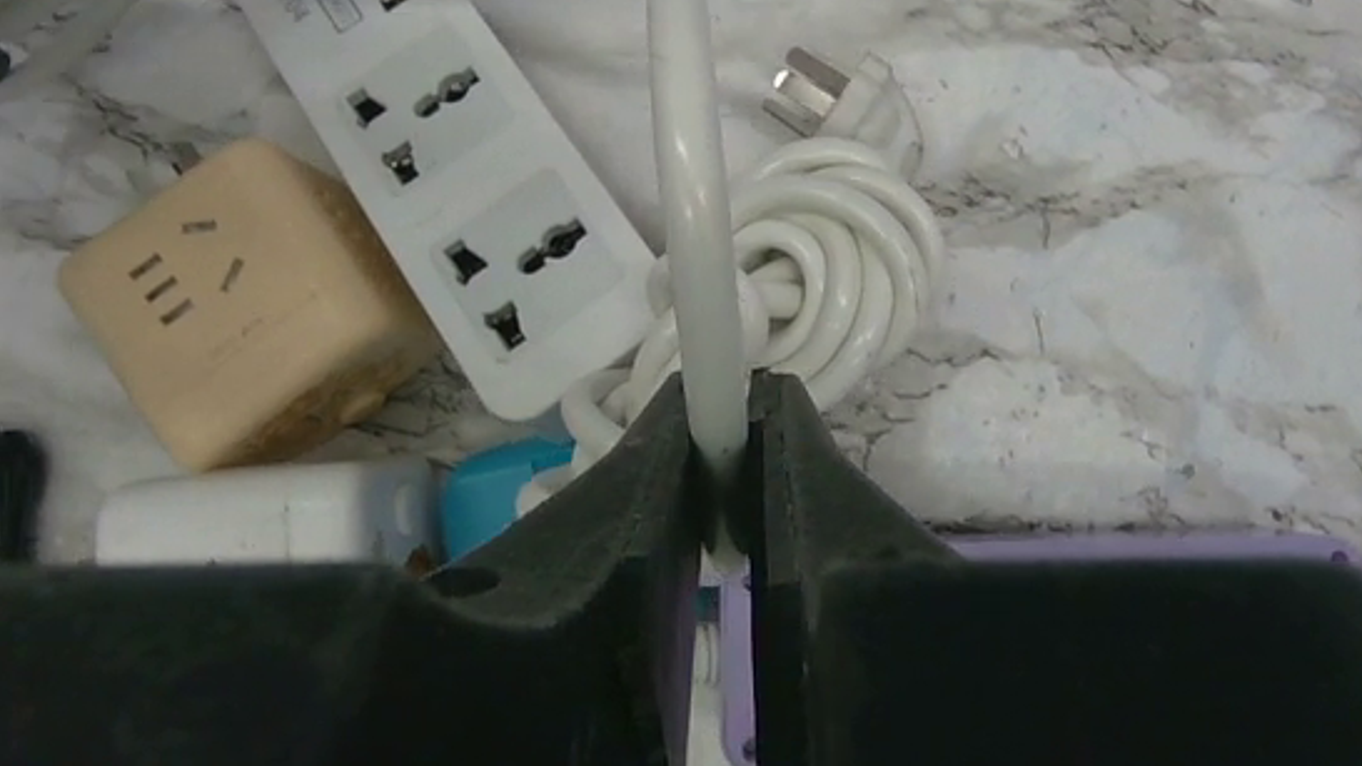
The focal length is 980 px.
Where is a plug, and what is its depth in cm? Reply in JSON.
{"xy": [248, 305], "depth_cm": 21.4}
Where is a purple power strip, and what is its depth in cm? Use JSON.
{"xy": [734, 697], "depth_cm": 25.4}
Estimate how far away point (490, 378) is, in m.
0.212
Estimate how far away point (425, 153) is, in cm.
23.0
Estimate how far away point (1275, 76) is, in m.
0.289
